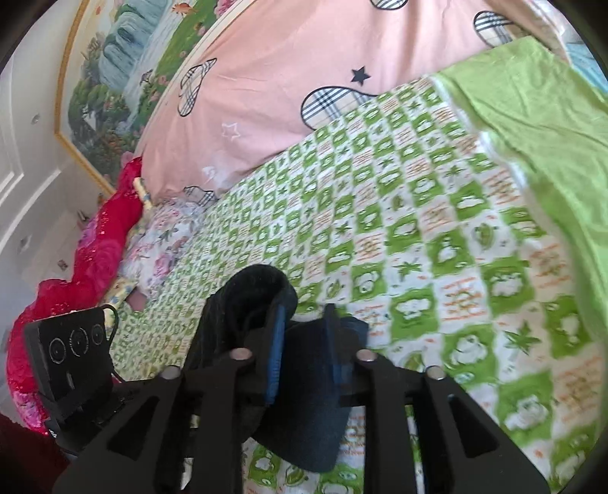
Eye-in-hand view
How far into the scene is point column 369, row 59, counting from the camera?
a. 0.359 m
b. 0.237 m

a

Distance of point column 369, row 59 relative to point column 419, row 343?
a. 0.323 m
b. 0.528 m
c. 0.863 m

b

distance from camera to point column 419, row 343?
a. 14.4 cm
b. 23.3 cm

a

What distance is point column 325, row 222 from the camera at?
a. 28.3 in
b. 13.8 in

b

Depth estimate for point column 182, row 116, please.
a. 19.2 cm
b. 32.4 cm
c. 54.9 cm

c

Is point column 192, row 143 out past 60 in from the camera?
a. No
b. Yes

a

